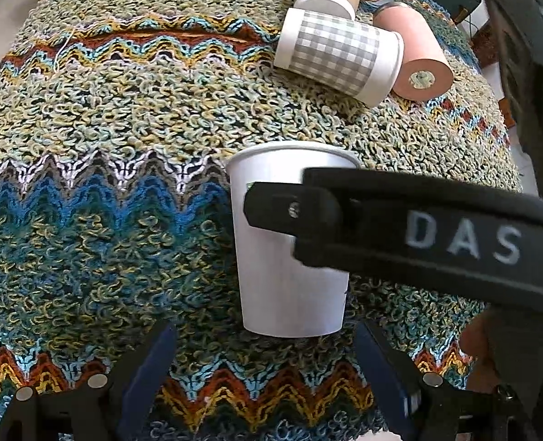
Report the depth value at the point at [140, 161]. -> 6.5 inches.
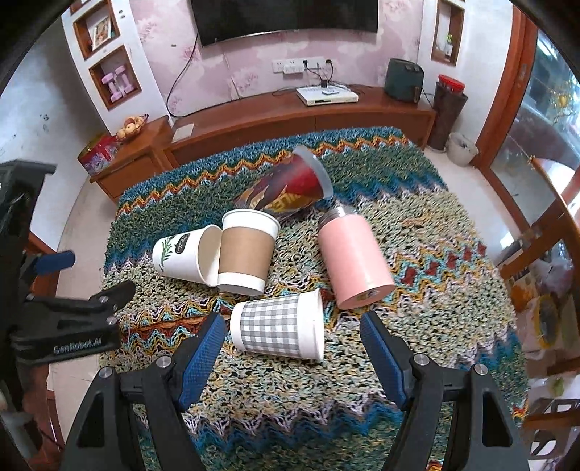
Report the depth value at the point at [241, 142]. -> 43.4 inches.
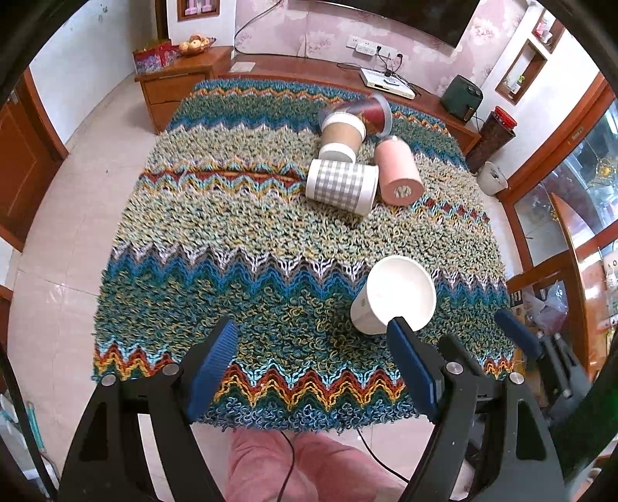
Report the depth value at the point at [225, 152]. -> 13.3 inches.
